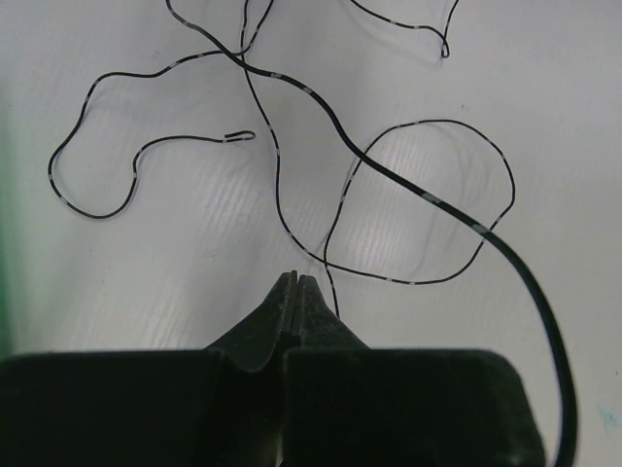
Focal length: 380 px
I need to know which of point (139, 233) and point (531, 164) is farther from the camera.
point (531, 164)
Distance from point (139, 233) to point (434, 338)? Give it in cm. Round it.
18
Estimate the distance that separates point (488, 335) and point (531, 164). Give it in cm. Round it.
11
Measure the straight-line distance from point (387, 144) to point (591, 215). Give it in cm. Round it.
15
